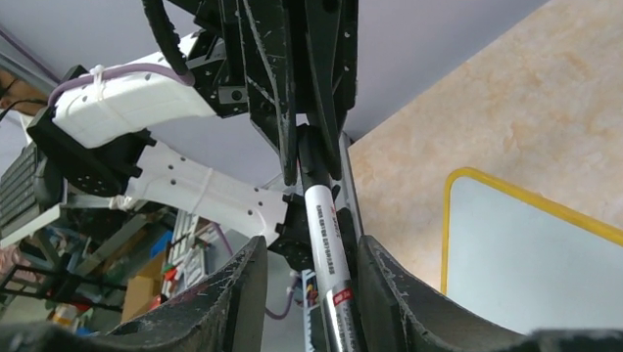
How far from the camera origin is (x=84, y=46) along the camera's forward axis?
710mm

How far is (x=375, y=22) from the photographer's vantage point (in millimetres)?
722

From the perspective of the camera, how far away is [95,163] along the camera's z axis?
47.0 cm

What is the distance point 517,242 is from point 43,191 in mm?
749

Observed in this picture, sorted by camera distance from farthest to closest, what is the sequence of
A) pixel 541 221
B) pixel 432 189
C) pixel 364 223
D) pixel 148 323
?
pixel 364 223
pixel 432 189
pixel 541 221
pixel 148 323

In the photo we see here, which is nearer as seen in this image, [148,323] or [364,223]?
[148,323]

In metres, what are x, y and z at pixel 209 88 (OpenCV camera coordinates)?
(-0.083, -0.071, 0.349)

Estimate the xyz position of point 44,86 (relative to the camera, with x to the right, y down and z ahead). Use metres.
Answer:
(-0.459, -0.154, 0.741)

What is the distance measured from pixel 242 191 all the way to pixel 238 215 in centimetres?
3.3

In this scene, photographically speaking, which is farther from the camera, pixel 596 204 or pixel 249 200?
pixel 249 200

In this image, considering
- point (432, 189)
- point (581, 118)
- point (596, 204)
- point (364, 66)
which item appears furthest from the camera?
point (364, 66)

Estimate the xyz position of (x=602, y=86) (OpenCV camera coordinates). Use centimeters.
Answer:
(35.8, -11.0, 50.6)

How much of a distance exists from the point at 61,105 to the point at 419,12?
0.56 m

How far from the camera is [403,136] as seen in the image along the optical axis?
0.72 m

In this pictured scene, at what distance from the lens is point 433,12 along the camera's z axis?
28.08 inches

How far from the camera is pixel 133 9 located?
67.3cm

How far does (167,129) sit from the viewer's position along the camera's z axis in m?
0.84

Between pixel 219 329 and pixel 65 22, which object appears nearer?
pixel 219 329

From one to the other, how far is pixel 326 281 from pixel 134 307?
8.458 feet

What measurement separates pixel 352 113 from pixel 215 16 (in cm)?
55.8

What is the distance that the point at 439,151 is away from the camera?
0.65 meters

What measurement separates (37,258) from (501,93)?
360.2 centimetres

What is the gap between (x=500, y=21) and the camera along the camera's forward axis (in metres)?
0.73
